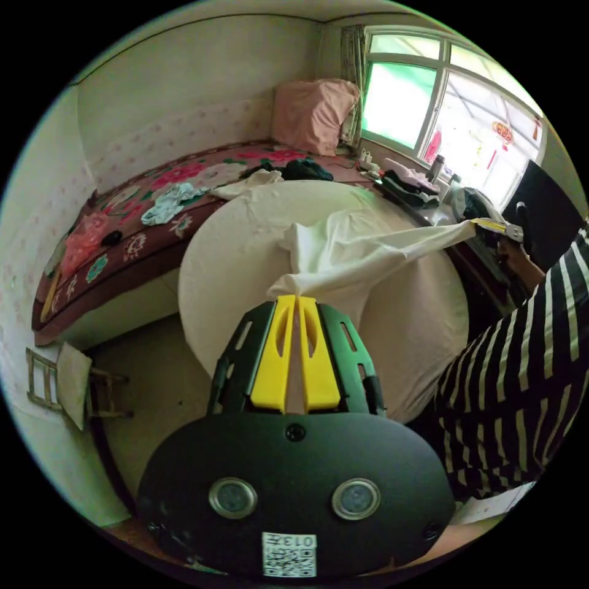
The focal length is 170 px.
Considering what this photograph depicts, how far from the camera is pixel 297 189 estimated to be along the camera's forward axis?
78.1 cm

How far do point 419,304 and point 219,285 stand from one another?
62.8 cm

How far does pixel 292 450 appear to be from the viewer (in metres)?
0.04

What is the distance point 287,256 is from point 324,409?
50.4cm

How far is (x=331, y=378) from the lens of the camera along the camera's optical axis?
0.227ft

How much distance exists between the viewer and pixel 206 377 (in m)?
1.06

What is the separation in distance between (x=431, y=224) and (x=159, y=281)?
1.50 m

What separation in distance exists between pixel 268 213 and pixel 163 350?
1302mm

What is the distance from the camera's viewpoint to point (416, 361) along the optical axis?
39.4 centimetres

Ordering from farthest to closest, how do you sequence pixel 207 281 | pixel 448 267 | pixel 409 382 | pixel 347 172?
pixel 347 172 > pixel 448 267 > pixel 207 281 > pixel 409 382

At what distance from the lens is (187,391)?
3.255 ft

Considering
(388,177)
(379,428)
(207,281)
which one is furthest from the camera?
(388,177)

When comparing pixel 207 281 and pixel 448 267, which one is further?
pixel 448 267

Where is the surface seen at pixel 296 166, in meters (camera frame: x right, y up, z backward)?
(-0.004, 0.858, -0.922)

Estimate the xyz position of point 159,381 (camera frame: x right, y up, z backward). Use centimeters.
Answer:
(-105.7, -62.7, -98.4)

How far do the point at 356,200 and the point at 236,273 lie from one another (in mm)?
712

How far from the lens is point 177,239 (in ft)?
2.16

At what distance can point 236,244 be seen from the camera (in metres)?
0.55

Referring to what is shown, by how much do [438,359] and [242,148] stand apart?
258.6 centimetres

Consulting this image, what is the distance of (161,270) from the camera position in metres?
0.70

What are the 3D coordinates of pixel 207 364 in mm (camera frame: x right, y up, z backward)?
(-207, -149, -351)

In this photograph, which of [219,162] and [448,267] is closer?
[448,267]

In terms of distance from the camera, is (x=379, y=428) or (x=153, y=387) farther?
(x=153, y=387)
